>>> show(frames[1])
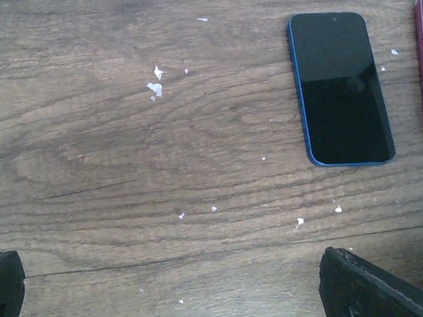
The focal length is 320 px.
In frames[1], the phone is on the right.
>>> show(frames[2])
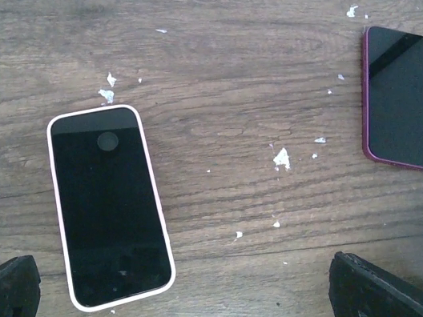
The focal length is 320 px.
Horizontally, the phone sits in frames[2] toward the left.
